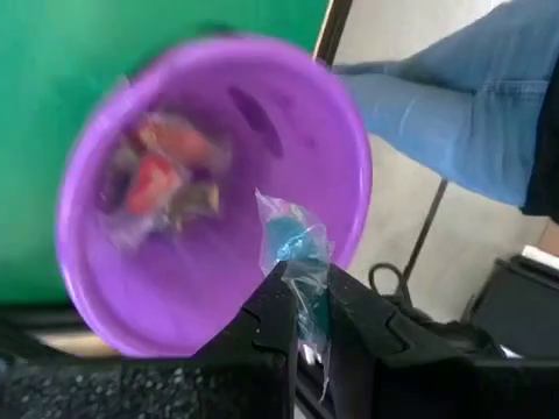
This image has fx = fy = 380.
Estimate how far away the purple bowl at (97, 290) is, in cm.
17.6
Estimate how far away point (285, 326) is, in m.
0.068
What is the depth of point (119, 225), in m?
0.240
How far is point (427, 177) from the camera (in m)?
1.954
